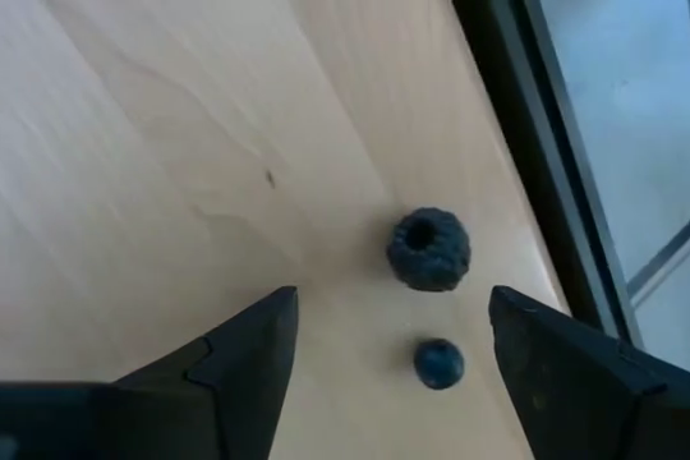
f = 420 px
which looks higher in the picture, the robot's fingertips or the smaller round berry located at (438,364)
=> the robot's fingertips
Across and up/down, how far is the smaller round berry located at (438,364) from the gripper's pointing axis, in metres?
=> 0.018 m to the right / 0.025 m down
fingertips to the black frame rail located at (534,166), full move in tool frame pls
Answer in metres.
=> 0.054 m to the right / 0.029 m up / 0.045 m forward
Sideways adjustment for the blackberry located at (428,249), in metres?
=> 0.012 m to the right
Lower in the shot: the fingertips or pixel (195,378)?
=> pixel (195,378)
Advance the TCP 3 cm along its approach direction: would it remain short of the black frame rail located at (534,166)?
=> yes
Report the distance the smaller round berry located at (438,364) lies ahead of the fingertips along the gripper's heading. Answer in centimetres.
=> 0.8 cm
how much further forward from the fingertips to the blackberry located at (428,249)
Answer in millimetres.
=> 7 mm
